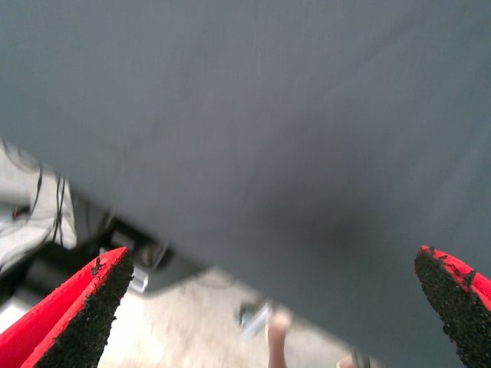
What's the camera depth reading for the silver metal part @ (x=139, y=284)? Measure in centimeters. 89.1 cm
